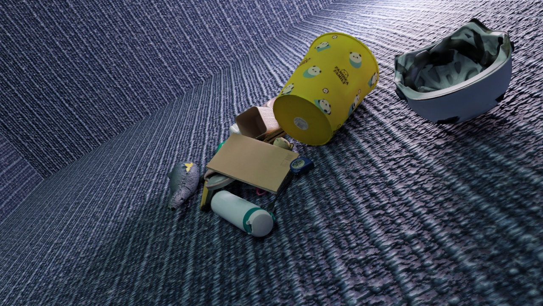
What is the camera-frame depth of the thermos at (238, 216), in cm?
92.5
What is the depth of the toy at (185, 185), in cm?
129.2
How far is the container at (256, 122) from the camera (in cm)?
121.5
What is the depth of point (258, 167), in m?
1.044
